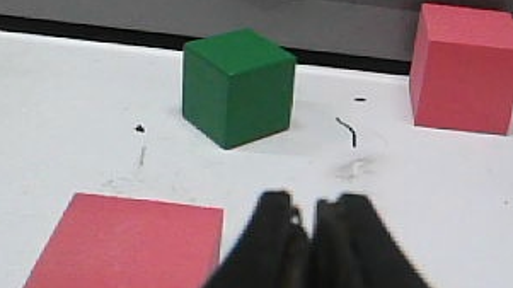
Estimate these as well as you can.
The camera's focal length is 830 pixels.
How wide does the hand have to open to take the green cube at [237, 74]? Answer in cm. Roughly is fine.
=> 6cm
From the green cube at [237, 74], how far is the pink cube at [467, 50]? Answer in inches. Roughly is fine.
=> 5in
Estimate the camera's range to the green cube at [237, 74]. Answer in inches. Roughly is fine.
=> 18in
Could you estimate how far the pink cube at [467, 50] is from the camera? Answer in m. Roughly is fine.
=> 0.50m
